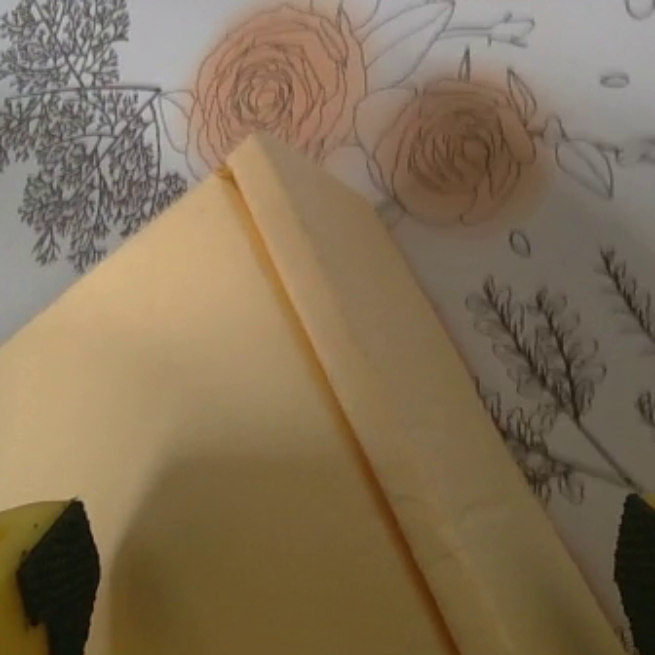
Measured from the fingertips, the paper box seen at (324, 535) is 1.0 centimetres away.
